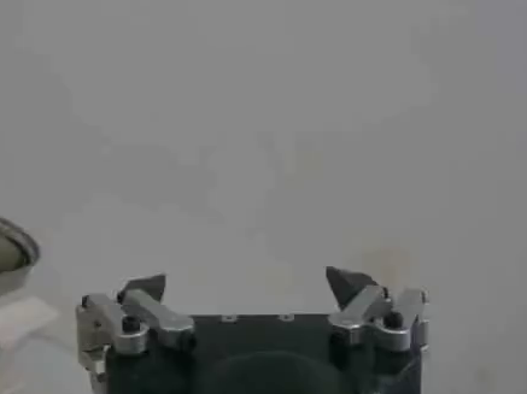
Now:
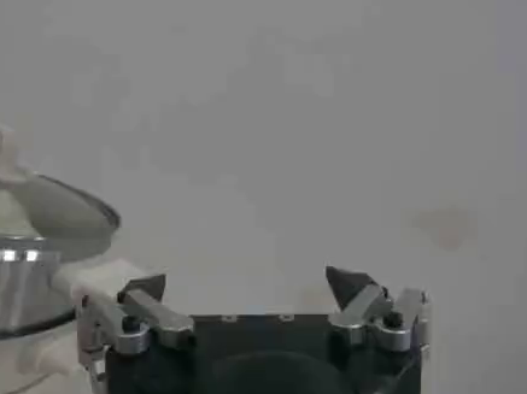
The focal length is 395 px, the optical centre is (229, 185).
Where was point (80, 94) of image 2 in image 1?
[27, 118]
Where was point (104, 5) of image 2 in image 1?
[58, 31]
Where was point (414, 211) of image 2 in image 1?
[353, 250]
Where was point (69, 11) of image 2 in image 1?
[21, 34]
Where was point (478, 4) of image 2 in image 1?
[413, 57]
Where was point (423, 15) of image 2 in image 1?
[365, 63]
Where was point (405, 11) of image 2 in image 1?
[348, 59]
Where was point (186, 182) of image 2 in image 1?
[130, 212]
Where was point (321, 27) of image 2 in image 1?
[269, 67]
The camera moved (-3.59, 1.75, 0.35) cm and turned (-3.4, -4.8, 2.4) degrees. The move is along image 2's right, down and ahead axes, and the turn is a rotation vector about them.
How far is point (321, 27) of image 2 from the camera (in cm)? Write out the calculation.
Same point in image 1: (269, 67)
Lens distortion: small
Corrected for the turn = (269, 67) rotated by (3.4, 4.8, -2.4) degrees = (298, 37)
Shift in x = 298 − 321 = -23 px
Pixels from centre = 298 − 229 = 69 px
Depth = (focal length × move right − pixels from centre × move ahead) / shift = (395 × (-3.59) − 69 × 0.35) / (-23) = (-1418.05 − 24.15) / (-23) = -1442.2 / (-23) = 62.7 cm
